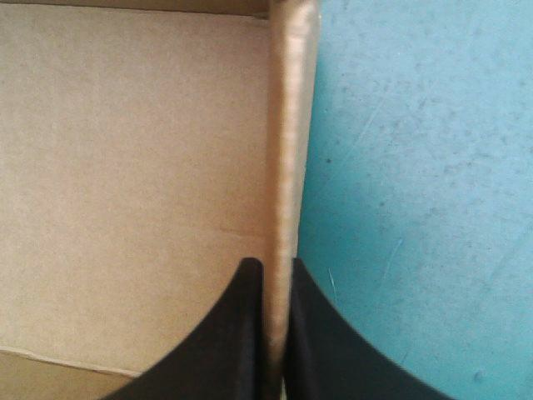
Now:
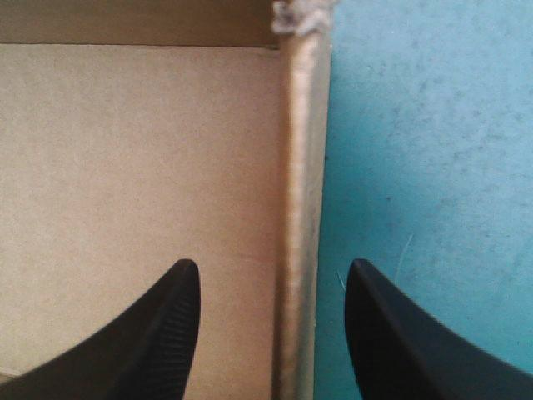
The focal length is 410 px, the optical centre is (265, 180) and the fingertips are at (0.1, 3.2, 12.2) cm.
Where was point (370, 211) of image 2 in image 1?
[364, 213]
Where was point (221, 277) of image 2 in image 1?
[203, 250]
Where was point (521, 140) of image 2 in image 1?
[506, 160]
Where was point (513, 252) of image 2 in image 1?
[492, 263]
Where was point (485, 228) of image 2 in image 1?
[468, 239]
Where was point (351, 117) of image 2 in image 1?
[356, 126]
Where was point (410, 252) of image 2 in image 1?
[397, 256]
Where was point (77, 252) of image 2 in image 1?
[54, 223]
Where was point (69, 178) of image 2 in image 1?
[47, 146]
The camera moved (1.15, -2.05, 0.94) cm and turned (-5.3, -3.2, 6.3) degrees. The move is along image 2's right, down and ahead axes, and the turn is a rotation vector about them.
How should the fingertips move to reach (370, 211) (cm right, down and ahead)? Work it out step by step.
Same point in image 1: (364, 213)
Lens distortion: small
Corrected for the turn = (364, 213) rotated by (5.3, 3.2, -6.3) degrees = (389, 163)
Disparity in y = 163 - 211 = -48 px
Pixels from centre = 163 - 180 = -17 px
Depth = (focal length * move down - pixels from centre * move ahead) / disparity = (410 * (-2.05) - (-17) * 0.94) / (-48) = (-840.5 - (-15.98)) / (-48) = -824.52 / (-48) = 17.2 cm
Right of the camera = (x - centre x) * depth / focal length = (370 - 265) * 17.2 / 410 = 4.4 cm
Down from the camera = (y - centre y) * depth / focal length = (211 - 180) * 17.2 / 410 = 1.3 cm
From the fingertips = (right, down, depth) - fingertips = (4.4, 1.3, 17.2) - (0.1, 3.2, 12.2) = (4.3, -1.9, 5.0) cm
Between the fingers? no
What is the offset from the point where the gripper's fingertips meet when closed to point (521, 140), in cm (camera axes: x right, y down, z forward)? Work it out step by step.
Same point in image 1: (506, 160)
Lens distortion: small
Corrected for the turn = (506, 160) rotated by (5.3, 3.2, -6.3) degrees = (535, 91)
Disparity in y = 91 - 140 = -49 px
Pixels from centre = 91 - 180 = -89 px
Depth = (focal length * move down - pixels from centre * move ahead) / disparity = (410 * (-2.05) - (-89) * 0.94) / (-49) = (-840.5 - (-83.66)) / (-49) = -756.84 / (-49) = 15.4 cm
Right of the camera = (x - centre x) * depth / focal length = (521 - 265) * 15.4 / 410 = 9.6 cm
Down from the camera = (y - centre y) * depth / focal length = (140 - 180) * 15.4 / 410 = -1.5 cm
From the fingertips = (right, down, depth) - fingertips = (9.6, -1.5, 15.4) - (0.1, 3.2, 12.2) = (9.5, -4.7, 3.2) cm
Between the fingers? no
